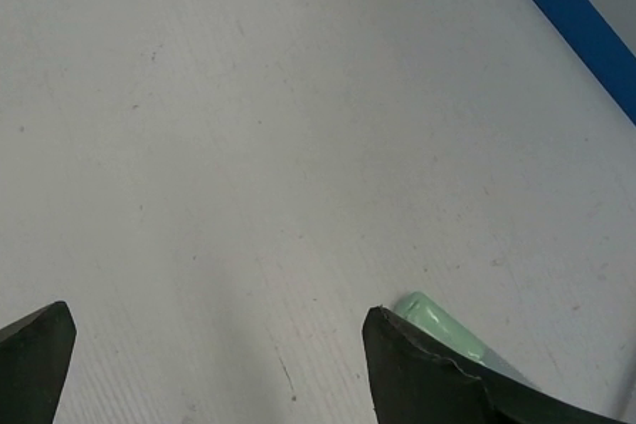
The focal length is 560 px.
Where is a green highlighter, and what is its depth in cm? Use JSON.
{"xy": [416, 308], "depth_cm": 28.2}
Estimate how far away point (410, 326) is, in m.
0.128
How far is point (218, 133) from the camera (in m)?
0.316
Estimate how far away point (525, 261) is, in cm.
30.0
